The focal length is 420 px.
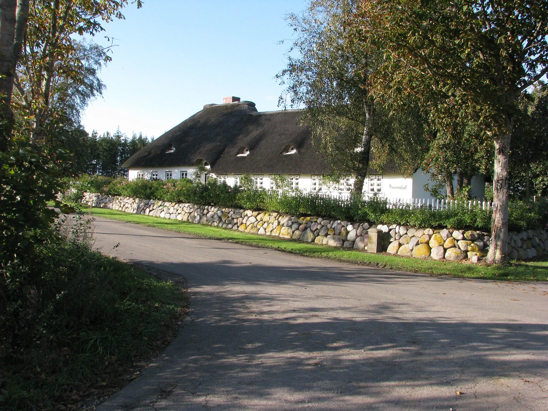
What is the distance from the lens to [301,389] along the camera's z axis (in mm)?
4297

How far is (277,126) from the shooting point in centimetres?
3381

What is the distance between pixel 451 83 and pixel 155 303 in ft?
31.3

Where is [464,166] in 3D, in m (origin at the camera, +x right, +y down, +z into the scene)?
(8.58, -1.75, 19.16)

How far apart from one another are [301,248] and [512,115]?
24.9 feet

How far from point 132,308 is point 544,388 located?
5.31 metres

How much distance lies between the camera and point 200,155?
35094mm

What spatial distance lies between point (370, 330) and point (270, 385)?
2.27 metres

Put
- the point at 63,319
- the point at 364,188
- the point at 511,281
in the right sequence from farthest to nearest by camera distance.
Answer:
the point at 364,188 > the point at 511,281 > the point at 63,319

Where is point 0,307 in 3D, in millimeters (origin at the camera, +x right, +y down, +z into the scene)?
(-3117, 1161, 4840)

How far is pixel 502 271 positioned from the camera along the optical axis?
1132 centimetres

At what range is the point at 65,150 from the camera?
506 cm

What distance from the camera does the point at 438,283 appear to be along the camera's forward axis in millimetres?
9914

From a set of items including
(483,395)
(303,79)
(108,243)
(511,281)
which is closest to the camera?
(483,395)

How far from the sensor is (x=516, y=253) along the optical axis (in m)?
13.7

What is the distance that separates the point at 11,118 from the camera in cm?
534

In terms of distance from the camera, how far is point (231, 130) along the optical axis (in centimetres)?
3675

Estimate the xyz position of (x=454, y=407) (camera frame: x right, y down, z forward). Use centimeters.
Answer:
(168, 188, 394)

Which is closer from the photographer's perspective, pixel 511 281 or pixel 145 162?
pixel 511 281

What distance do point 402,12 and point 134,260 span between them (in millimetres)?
9633

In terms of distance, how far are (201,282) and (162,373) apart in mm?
4401

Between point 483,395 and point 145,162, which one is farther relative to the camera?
point 145,162

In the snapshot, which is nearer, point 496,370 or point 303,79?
point 496,370
